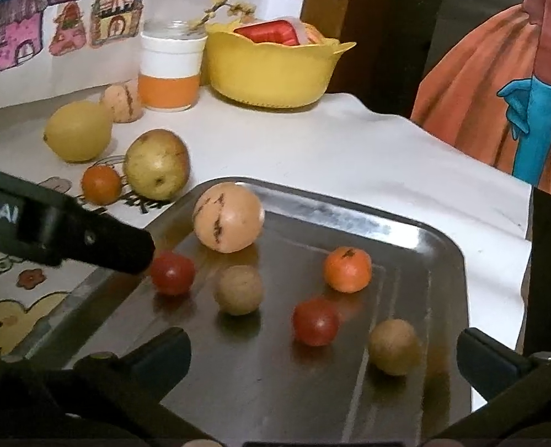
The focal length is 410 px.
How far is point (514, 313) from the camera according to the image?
24.4cm

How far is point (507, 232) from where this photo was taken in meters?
0.342

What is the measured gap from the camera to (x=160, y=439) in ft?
0.192

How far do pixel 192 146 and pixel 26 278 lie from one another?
23.0cm

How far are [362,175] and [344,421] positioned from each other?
28.0 cm

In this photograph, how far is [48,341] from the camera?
0.169m

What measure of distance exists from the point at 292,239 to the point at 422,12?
2.144 feet

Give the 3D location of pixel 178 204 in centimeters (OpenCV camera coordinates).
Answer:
(-6.9, -1.4, 28.8)

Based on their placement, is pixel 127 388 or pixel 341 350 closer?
pixel 127 388

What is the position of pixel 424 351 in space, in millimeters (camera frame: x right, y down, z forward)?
(79, 69, 204)

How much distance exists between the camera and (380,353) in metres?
0.182

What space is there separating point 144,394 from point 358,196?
312 millimetres

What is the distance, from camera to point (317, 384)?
0.605ft

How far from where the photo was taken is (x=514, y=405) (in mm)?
62

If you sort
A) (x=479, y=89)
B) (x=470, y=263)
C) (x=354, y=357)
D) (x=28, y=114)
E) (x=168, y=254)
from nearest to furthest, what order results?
(x=354, y=357), (x=168, y=254), (x=470, y=263), (x=28, y=114), (x=479, y=89)

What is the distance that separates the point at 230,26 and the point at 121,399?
508 millimetres

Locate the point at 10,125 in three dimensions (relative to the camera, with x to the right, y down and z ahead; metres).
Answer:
(-0.280, -0.102, 0.359)

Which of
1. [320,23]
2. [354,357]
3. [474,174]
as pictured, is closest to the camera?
[354,357]

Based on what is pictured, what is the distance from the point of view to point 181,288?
219mm

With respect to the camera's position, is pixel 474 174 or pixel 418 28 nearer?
pixel 474 174

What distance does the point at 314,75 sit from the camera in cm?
49.5

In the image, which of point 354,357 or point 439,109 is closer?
point 354,357

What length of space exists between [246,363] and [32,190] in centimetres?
13.7
